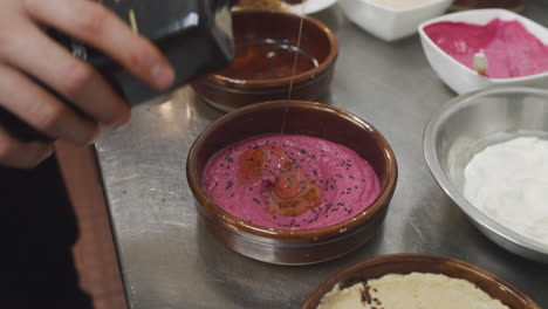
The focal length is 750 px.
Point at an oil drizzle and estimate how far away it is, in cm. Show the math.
Pixel: (280, 182)
Edge pixels: (244, 152), (313, 208)
Apparent size = √((313 - 244)² + (208 - 152)²) = 89 px
Real size ≈ 6.5 cm
Depth = focal length · real size / apparent size = 750 · 6.5 / 89 = 54.8 cm
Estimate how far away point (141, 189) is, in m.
0.58
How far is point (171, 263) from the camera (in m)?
0.53
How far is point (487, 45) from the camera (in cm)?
71.2
